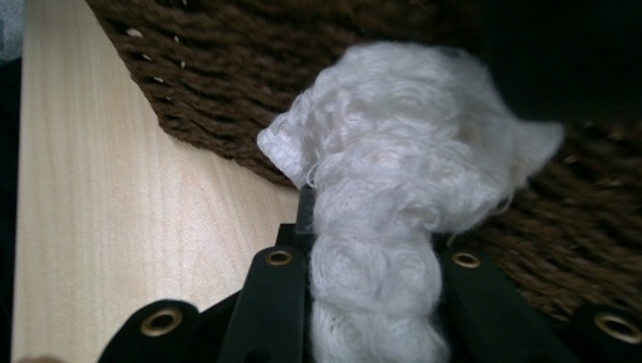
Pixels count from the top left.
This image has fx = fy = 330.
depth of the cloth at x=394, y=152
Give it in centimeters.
Approximately 6.6 centimeters.

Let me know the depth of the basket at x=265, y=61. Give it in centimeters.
The depth is 9.0 centimeters.

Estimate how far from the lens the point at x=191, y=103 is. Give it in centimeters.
The point at x=191, y=103 sits about 12.5 centimeters away.

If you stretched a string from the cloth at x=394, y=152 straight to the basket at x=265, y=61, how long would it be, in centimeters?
4.7 centimeters or so.

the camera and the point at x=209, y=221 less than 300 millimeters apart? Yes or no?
Yes

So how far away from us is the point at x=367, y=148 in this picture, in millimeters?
I'd estimate 68 millimeters.

